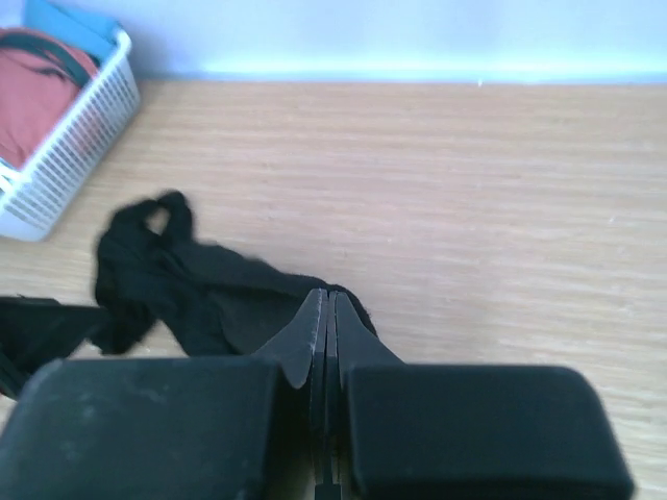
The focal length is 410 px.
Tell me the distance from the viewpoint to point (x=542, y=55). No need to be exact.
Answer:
approximately 55 cm
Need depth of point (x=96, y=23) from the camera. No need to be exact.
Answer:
approximately 58 cm
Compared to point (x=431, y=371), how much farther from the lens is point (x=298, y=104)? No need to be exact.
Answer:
approximately 57 cm
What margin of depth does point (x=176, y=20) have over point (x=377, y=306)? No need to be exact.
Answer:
approximately 13 cm
